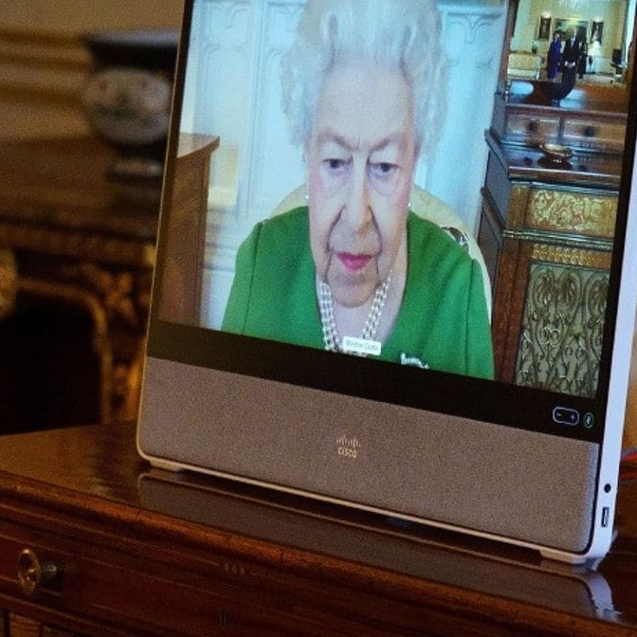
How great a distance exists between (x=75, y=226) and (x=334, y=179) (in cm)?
150

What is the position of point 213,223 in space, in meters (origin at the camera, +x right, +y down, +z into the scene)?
(-0.10, -0.09, 2.00)

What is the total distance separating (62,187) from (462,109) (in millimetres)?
1854

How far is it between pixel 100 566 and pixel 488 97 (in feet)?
1.97

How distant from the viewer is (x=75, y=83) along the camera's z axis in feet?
14.3

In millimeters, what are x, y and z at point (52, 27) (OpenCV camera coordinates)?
(-583, -639, 4407)

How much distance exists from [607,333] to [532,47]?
260 mm

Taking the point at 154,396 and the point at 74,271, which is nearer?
the point at 154,396

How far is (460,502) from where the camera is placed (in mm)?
1792

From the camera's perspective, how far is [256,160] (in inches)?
77.2

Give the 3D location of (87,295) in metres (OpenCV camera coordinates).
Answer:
(-0.38, -0.04, 3.36)

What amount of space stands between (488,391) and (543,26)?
0.32 meters

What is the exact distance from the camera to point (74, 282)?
3381 millimetres

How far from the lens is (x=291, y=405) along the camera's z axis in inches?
75.7

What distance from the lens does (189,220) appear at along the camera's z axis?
203cm

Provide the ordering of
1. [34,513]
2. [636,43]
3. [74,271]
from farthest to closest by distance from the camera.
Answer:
[74,271], [34,513], [636,43]

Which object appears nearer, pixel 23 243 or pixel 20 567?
pixel 20 567

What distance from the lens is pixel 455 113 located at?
5.90ft

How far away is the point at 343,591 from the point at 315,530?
4.0 inches

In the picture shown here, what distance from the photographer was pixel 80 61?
4352 mm

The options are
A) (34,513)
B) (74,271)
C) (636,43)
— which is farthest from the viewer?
(74,271)

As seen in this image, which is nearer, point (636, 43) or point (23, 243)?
point (636, 43)

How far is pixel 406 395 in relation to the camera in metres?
1.84
